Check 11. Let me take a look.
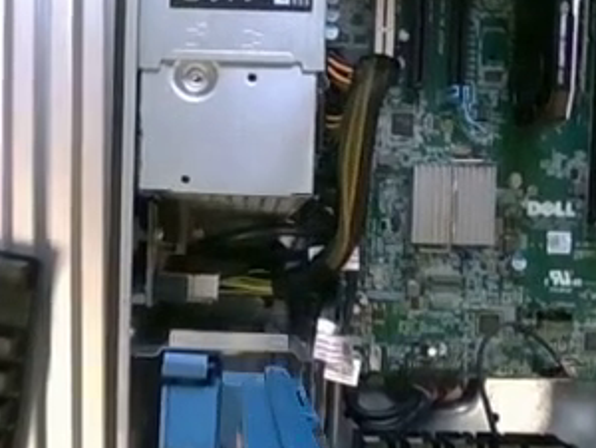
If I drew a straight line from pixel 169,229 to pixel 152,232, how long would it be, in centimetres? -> 1.7
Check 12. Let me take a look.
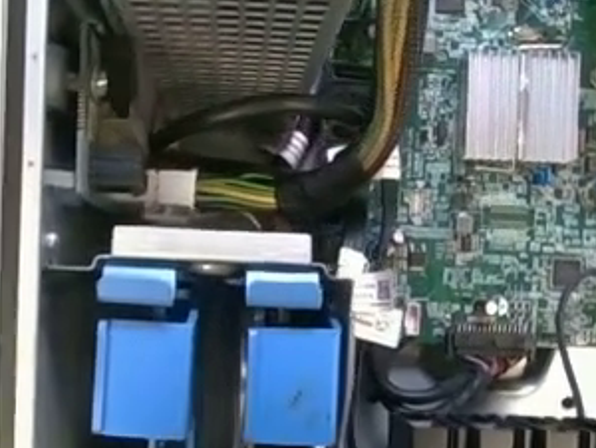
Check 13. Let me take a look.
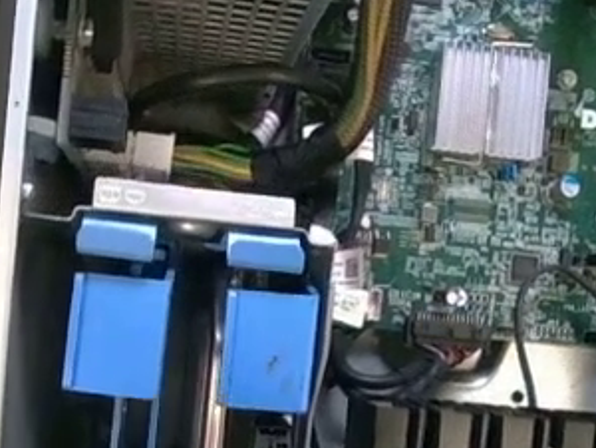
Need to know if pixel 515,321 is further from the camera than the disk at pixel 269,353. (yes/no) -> Yes.
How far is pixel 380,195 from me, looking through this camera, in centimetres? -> 32.3
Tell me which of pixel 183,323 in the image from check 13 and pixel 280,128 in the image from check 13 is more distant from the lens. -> pixel 280,128 in the image from check 13
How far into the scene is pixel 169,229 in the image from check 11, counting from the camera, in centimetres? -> 32.0
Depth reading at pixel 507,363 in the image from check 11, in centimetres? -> 43.8
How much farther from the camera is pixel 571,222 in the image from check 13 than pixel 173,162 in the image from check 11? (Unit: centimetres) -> 5.2
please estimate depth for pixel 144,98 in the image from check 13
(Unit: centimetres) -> 24.1
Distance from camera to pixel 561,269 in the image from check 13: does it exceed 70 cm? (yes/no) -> No.
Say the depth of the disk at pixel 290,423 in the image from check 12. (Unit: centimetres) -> 17.3
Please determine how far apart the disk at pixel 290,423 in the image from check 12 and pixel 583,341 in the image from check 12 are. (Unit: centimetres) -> 19.1
